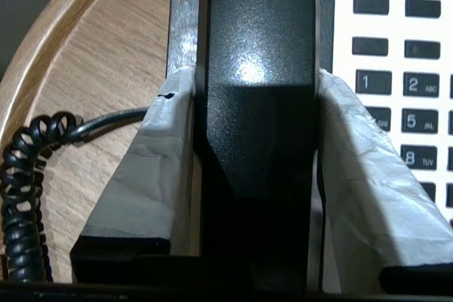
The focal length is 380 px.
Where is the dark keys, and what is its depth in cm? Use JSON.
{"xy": [419, 84], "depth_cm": 16.3}
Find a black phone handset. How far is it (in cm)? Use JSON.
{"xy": [259, 30], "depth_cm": 10.2}
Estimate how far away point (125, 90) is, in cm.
20.8
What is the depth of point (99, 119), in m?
0.196
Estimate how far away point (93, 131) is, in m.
0.202
